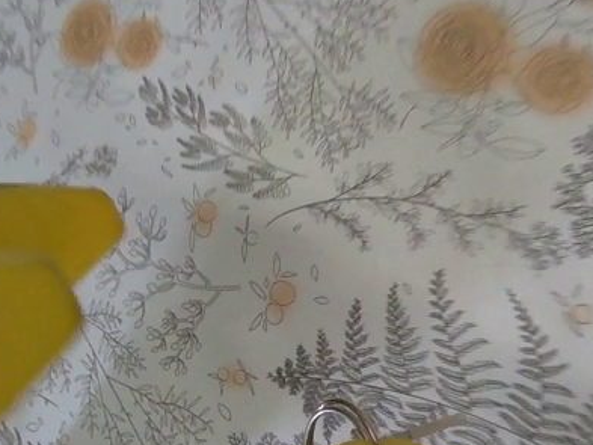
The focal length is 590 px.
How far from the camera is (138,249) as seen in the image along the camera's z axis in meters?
0.309

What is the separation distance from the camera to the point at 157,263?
0.987ft

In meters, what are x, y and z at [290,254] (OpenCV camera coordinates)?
(-0.002, 0.014, 0.265)

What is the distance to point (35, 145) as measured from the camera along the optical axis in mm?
356

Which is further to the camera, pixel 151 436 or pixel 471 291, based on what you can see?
pixel 151 436

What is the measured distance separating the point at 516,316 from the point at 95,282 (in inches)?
8.44

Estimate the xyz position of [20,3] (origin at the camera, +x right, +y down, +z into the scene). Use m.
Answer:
(-0.164, -0.131, 0.379)

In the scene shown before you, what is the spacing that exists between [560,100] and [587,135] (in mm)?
17

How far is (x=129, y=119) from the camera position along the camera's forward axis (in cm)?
32.3

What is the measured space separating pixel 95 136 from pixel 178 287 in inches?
3.98

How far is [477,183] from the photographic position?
22.8cm

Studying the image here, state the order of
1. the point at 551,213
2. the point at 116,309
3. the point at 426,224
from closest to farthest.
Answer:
the point at 551,213, the point at 426,224, the point at 116,309

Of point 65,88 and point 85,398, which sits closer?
point 85,398

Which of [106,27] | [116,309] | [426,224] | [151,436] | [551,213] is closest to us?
[551,213]

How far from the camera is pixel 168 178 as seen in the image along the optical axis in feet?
1.000

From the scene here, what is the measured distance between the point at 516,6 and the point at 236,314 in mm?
179

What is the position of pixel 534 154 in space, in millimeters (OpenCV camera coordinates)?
(92, -26, 219)

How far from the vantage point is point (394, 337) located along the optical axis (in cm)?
23.6

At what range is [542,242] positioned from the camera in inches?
8.39

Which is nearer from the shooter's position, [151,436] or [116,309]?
[151,436]

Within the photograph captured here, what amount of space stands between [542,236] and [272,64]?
0.487ft

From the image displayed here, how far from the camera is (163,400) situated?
28.8cm

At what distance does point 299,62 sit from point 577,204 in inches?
5.51
